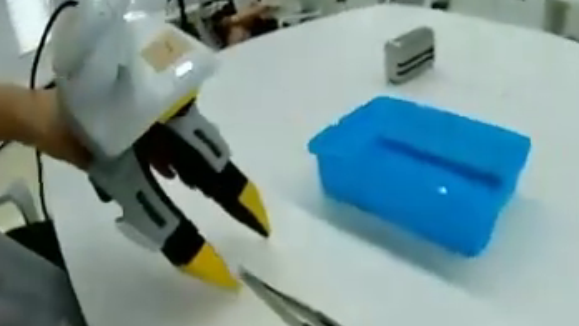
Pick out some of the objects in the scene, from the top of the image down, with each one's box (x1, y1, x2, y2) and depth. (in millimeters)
- gray metal box: [384, 27, 436, 85]; 499 mm
- blue plastic bin: [308, 96, 531, 256]; 329 mm

